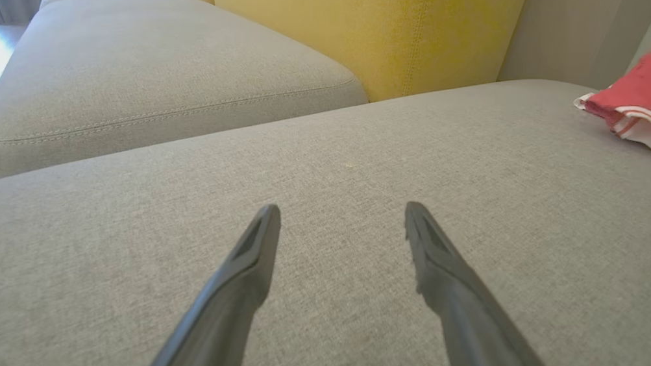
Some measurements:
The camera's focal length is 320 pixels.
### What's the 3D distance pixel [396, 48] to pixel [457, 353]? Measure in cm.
56.7

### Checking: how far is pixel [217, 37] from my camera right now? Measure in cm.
61.4

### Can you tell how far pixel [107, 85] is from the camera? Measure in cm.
41.8

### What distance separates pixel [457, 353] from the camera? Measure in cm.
6.4

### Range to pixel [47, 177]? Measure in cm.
22.1

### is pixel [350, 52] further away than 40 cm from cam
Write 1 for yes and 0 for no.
1

